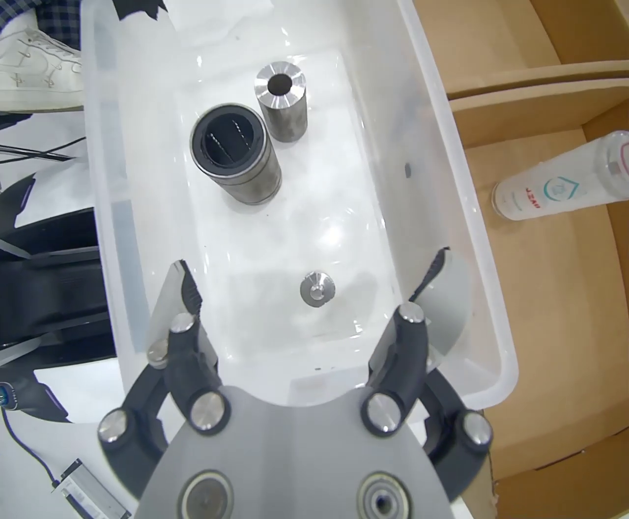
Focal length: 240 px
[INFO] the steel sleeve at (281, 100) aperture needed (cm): 3.5
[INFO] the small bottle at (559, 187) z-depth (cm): 14.1
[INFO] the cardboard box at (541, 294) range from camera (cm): 19.9
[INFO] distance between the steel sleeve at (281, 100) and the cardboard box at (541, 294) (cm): 27.5
